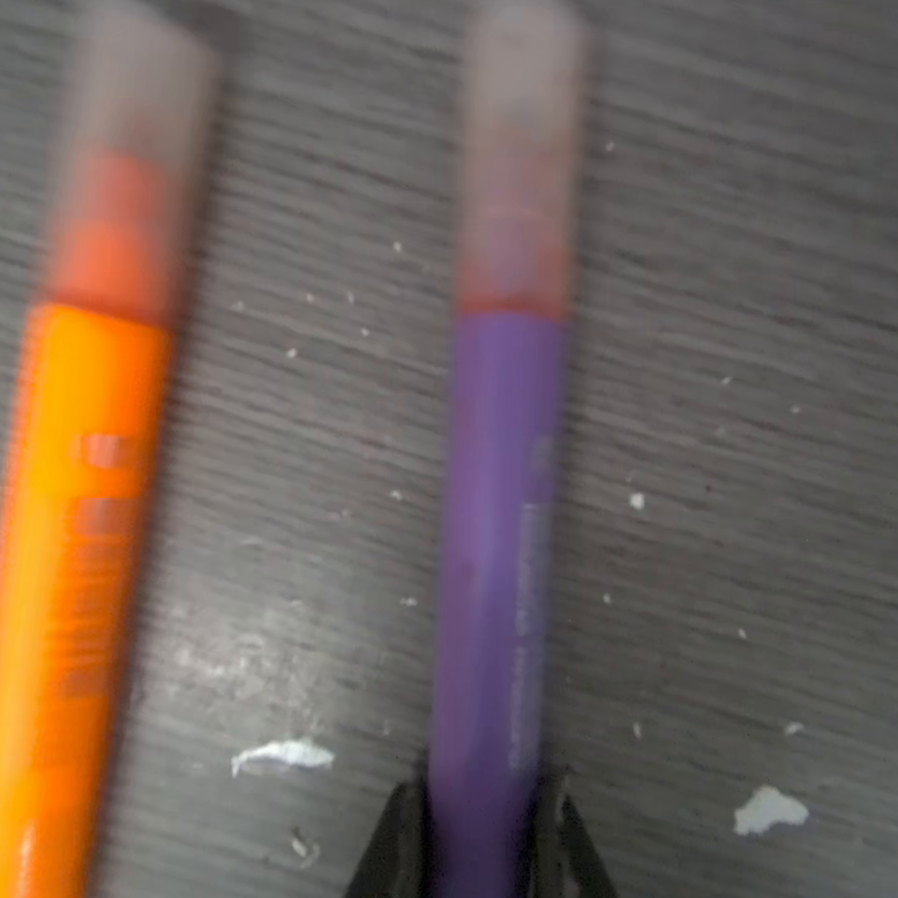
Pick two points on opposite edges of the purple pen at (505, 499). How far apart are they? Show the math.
Actual size ≈ 1.4 cm
Edge pixels: (444, 496), (553, 502)
Apparent size = √((553 - 444)² + (502 - 496)²) = 109 px
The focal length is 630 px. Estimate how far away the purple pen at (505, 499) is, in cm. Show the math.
Depth = focal length · actual size / apparent size = 630 · 1.4 / 109 = 8.1 cm
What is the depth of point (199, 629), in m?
0.10
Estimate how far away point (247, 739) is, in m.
0.10
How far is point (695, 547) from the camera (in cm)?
9.4
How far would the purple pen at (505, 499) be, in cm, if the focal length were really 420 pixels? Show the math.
Depth = focal length · actual size / apparent size = 420 · 1.4 / 109 = 5.4 cm
